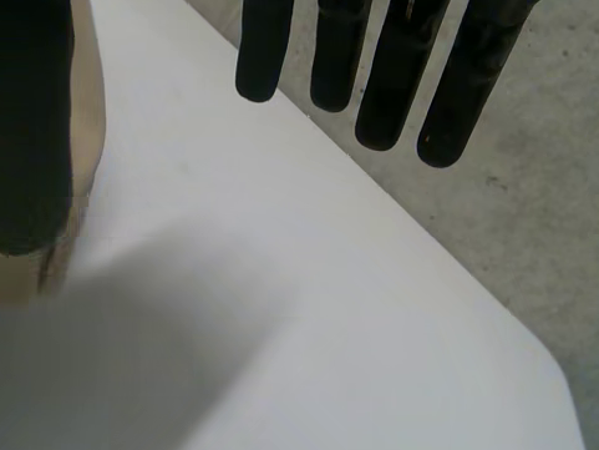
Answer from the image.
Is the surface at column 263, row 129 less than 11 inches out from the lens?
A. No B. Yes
A. No
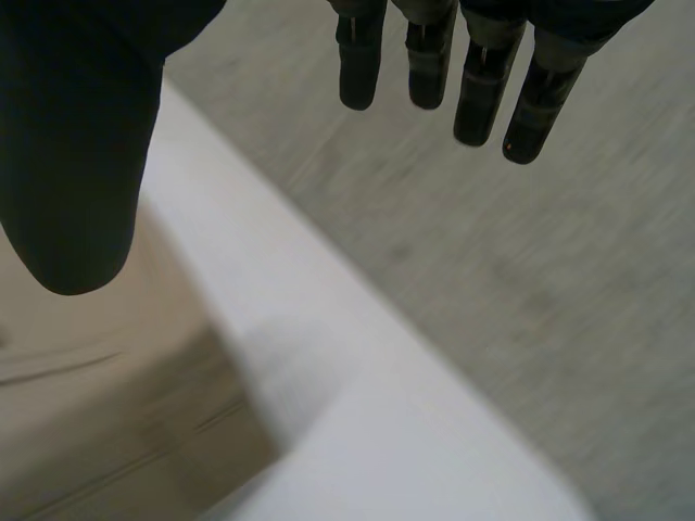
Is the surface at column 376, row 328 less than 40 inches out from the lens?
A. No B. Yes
B. Yes
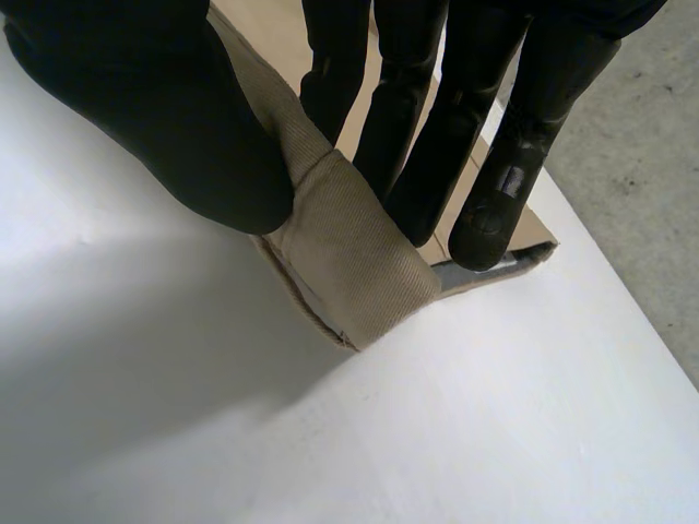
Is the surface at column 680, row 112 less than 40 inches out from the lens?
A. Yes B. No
A. Yes
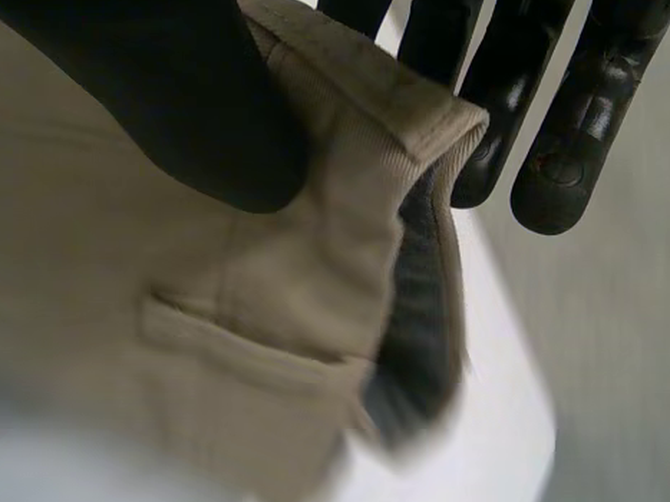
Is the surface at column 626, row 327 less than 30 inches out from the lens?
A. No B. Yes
B. Yes
